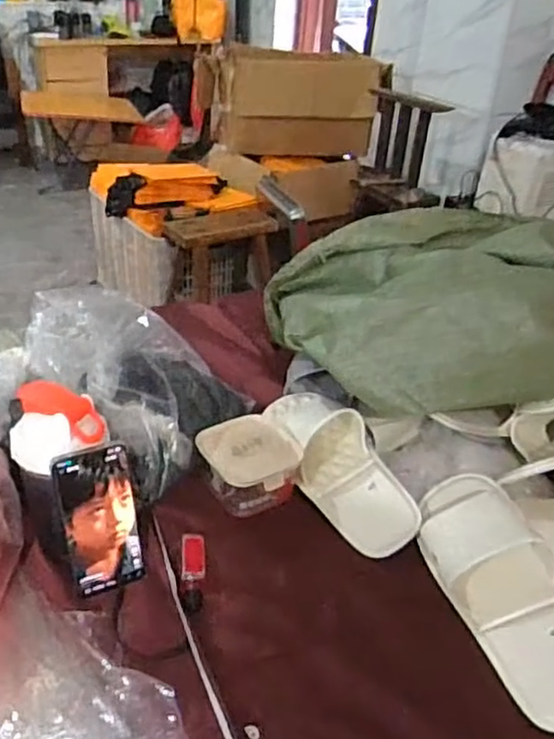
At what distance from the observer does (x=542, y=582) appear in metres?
0.74

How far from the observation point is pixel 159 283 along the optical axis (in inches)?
103.77

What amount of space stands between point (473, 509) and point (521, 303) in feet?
0.81

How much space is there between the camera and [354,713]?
2.013 feet

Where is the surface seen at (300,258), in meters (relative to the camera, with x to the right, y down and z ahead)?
(0.029, -0.156, 0.953)

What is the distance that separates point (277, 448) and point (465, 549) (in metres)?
0.25

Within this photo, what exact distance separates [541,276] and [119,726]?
672mm

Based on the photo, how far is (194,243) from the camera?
7.592ft

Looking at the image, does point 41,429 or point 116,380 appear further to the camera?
point 116,380

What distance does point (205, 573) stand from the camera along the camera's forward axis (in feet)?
2.38

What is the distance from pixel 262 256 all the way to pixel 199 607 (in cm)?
212.6

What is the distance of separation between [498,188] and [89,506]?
233.5 centimetres

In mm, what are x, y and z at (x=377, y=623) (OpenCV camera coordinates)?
(100, 265, 702)

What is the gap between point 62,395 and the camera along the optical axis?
2.112 feet

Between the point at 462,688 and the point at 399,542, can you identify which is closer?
the point at 462,688

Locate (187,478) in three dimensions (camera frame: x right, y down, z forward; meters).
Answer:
(-0.114, 0.137, 0.814)

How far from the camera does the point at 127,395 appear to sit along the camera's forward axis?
838mm

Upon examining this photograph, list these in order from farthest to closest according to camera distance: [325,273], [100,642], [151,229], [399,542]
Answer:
[151,229], [325,273], [399,542], [100,642]

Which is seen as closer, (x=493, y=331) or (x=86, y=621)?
(x=86, y=621)

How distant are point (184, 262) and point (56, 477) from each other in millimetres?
1968

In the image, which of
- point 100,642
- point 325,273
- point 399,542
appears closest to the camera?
point 100,642

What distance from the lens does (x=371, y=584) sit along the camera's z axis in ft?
2.44

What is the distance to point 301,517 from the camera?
82.5 cm
